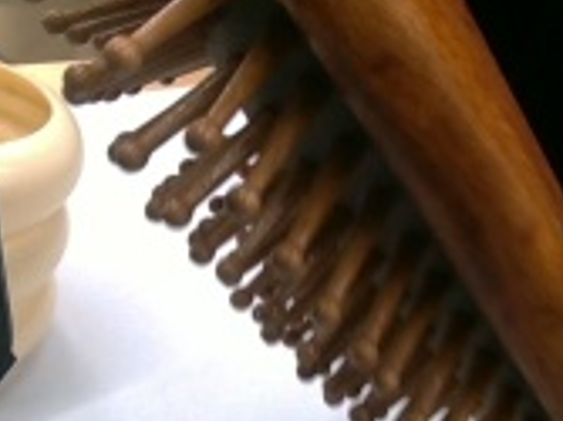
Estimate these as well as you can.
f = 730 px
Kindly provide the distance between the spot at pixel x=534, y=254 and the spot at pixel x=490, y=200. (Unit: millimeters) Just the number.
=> 8
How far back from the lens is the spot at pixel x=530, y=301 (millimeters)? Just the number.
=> 76
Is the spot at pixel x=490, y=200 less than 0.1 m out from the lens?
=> Yes
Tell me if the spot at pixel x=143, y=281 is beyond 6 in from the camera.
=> Yes
